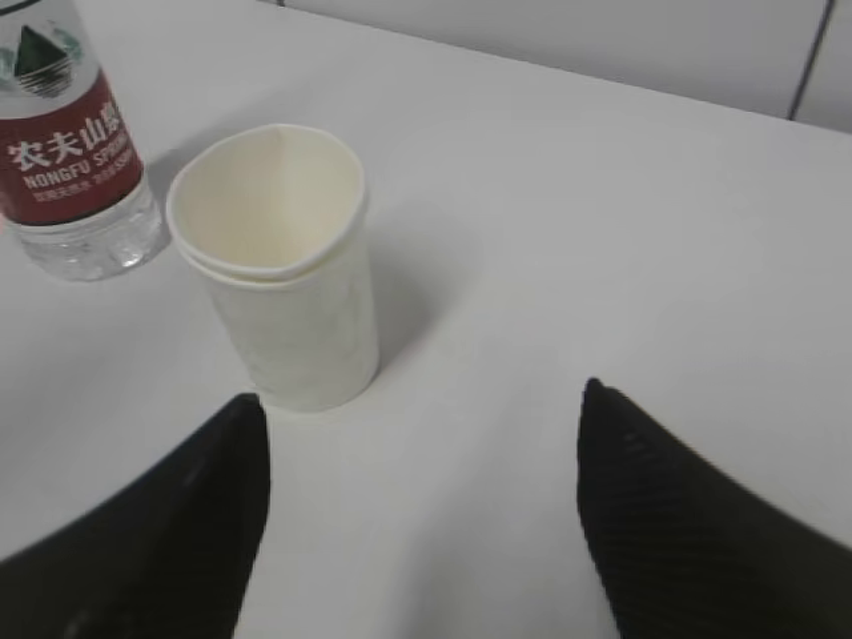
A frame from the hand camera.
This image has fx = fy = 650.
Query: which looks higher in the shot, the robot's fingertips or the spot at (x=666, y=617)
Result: the robot's fingertips
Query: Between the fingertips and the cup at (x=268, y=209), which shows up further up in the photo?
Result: the cup at (x=268, y=209)
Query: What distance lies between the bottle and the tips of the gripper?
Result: 23.8 cm
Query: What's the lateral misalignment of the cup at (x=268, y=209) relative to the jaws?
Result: left: 5.5 cm
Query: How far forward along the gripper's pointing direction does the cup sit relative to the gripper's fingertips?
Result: 13.9 cm
